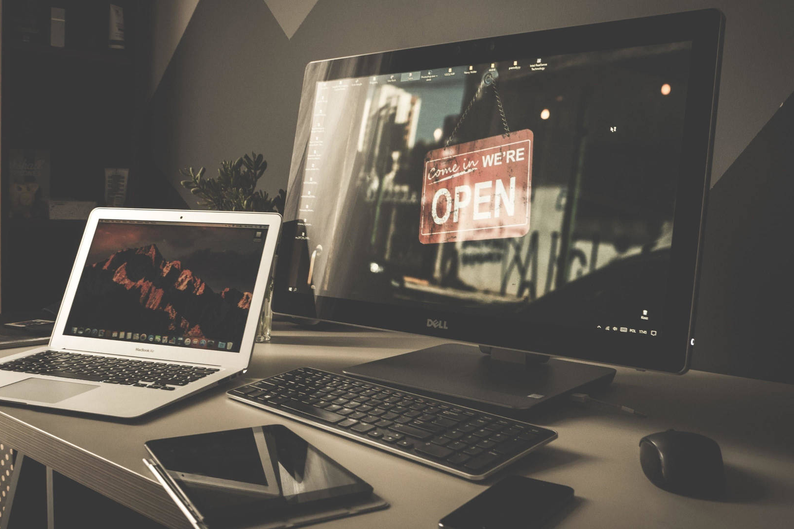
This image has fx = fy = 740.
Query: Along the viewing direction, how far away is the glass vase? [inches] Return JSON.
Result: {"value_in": 48.7}
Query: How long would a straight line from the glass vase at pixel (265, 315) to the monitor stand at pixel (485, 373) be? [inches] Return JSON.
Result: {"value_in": 17.3}
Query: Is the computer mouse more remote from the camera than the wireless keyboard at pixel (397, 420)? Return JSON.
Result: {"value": false}
